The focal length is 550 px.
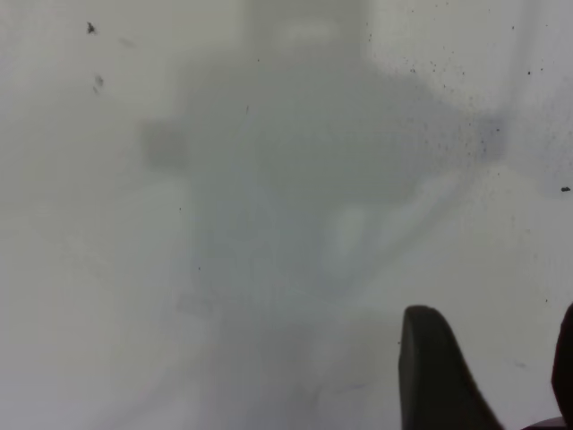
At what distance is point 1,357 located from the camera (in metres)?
0.294

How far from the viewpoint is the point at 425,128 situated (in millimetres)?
241

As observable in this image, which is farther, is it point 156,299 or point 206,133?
point 156,299

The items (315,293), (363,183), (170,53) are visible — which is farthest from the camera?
(315,293)

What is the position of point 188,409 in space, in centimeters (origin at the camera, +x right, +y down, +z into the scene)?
(-5.8, 10.5, 30.8)

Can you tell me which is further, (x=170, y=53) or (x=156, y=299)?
(x=156, y=299)

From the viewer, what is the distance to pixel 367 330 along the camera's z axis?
0.934 feet

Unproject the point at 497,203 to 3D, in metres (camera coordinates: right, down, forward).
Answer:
(0.095, -0.008, 0.255)

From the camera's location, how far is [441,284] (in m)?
0.273

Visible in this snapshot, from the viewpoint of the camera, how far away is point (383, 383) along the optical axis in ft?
0.981

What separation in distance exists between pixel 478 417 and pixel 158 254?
20.7cm

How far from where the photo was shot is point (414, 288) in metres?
0.274

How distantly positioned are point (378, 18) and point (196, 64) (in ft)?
0.252

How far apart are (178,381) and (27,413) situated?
0.293 ft

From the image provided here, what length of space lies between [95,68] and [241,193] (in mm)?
81

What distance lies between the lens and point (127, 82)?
234mm

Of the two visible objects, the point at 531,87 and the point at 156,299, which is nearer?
the point at 531,87

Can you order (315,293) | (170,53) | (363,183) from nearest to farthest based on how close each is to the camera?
(170,53)
(363,183)
(315,293)

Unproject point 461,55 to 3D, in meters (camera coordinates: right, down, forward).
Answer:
(0.070, -0.069, 0.228)

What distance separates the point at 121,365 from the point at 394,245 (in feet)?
0.520

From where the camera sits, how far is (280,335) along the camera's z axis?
0.940ft

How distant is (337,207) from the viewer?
257 mm

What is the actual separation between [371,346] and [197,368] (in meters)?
0.094
